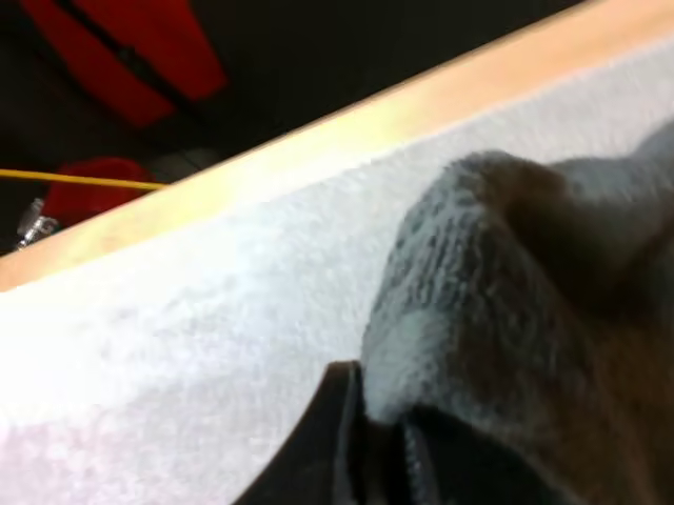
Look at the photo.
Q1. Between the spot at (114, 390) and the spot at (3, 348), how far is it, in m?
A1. 0.182 m.

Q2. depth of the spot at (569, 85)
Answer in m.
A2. 0.362 m.

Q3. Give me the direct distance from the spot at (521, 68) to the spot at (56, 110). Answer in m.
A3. 0.928 m.

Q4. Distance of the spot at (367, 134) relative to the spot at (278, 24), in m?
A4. 0.700 m.

